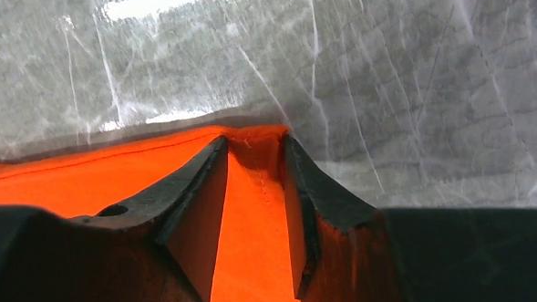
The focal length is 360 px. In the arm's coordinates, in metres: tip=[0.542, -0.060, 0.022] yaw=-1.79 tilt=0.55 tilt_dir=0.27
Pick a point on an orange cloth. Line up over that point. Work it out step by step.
Orange cloth: at (76, 184)
Spot straight below the gripper: (256, 141)
Offset right in the picture ≈ -0.107 m
Offset up in the picture ≈ -0.045 m
Picture right, in the arm's axes = (cos(yaw), sin(yaw)) = (cos(-1.79), sin(-1.79)) = (-0.217, -0.976)
Picture up, in the arm's axes = (-sin(yaw), cos(yaw)) = (0.976, -0.217)
Move = offset right × picture right + offset up × picture up = -0.107 × (-0.217, -0.976) + (-0.045) × (0.976, -0.217) = (-0.021, 0.114) m
Target = tip + move = (0.542, -0.060) + (-0.021, 0.114) = (0.521, 0.054) m
Distance to move = √((-0.021)² + 0.114²) = 0.116 m
Lined up before the move (within 0.02 m)? 0.116 ≥ 0.02, so no
